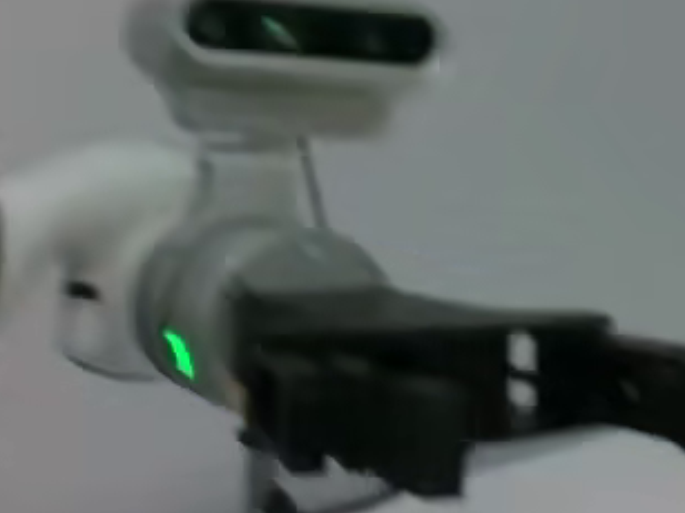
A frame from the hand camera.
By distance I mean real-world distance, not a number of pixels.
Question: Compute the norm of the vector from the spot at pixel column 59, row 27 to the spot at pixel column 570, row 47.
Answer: About 296 mm

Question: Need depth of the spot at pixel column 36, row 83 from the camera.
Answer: About 753 mm

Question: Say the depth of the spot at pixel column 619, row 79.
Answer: About 811 mm

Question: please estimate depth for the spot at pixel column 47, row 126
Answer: About 759 mm

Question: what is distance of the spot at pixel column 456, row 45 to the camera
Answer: About 791 mm

